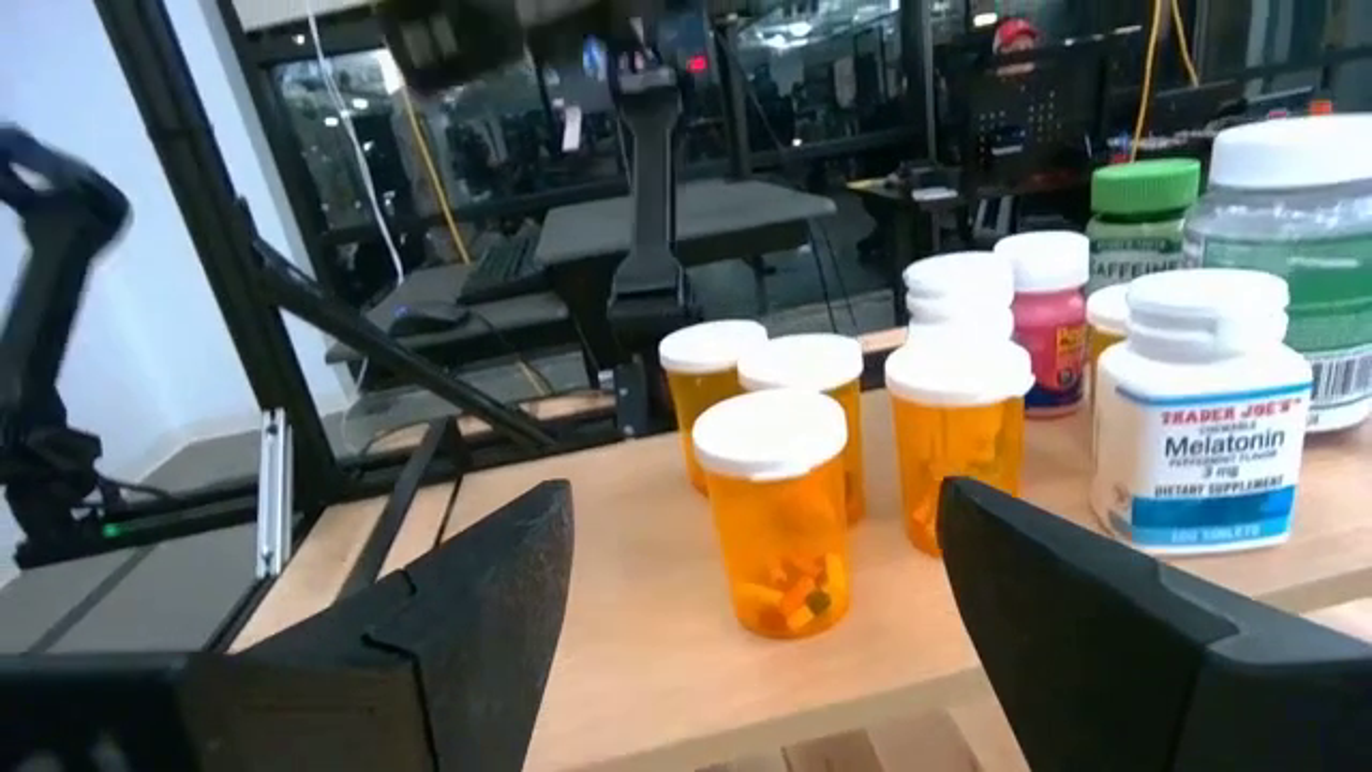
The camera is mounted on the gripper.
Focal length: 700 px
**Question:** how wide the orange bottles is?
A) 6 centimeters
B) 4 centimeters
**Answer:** B

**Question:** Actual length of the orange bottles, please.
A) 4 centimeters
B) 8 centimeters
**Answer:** B

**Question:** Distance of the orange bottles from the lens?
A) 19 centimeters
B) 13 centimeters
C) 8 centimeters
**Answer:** A

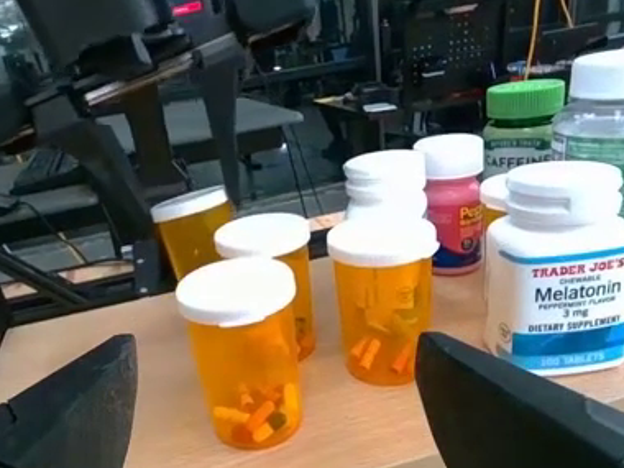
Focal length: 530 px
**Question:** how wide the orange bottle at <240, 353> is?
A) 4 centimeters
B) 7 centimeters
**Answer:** A

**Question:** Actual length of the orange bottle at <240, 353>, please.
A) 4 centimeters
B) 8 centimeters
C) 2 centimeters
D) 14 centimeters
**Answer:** B

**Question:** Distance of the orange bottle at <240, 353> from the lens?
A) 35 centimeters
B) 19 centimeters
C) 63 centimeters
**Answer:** B

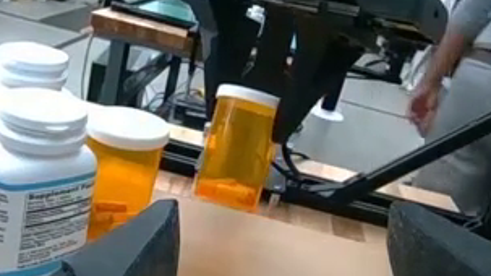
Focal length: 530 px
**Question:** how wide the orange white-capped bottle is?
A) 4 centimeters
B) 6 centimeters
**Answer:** A

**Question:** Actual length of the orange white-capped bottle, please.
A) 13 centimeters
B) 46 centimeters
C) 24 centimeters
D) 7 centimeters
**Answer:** D

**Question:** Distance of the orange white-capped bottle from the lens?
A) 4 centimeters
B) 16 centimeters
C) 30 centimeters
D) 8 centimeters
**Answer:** C

